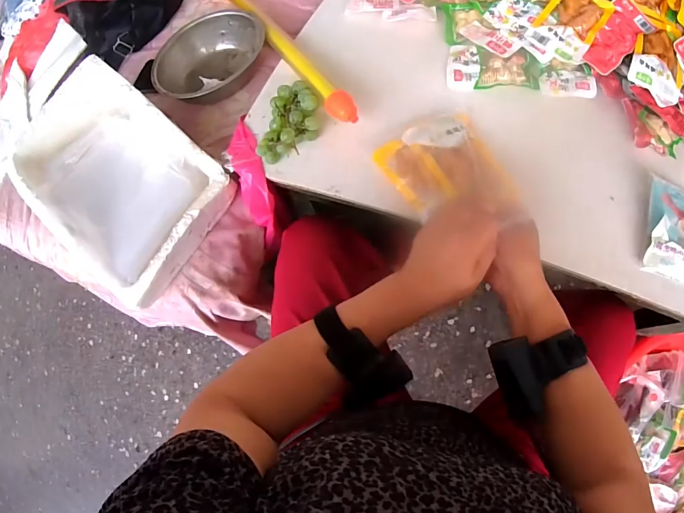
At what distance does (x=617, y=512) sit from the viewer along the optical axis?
0.220 meters

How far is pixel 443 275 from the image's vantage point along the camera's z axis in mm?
351

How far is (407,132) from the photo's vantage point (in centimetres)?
47.9

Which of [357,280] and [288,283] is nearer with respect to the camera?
[288,283]

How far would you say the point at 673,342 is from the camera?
2.313ft

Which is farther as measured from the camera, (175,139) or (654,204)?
(175,139)

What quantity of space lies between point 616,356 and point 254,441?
1.448 ft

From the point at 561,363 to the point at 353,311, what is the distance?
0.617ft

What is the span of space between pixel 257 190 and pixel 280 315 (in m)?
0.155

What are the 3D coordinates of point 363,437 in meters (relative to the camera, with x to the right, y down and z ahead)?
(0.011, 0.121, 0.264)

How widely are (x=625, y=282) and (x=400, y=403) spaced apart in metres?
0.308

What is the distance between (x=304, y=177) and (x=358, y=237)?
0.461 ft

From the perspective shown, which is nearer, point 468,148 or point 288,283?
point 468,148

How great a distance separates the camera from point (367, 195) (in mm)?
484

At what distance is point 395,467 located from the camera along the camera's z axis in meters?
0.232

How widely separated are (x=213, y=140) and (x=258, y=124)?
10.4 cm

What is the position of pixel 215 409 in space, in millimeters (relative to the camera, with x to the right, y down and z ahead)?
(-104, 115, 304)

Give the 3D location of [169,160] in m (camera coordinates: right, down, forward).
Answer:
(-0.231, -0.129, 0.512)

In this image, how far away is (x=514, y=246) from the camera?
37.5 cm

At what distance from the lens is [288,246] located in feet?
1.729

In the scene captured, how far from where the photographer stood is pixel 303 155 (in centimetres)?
51.6
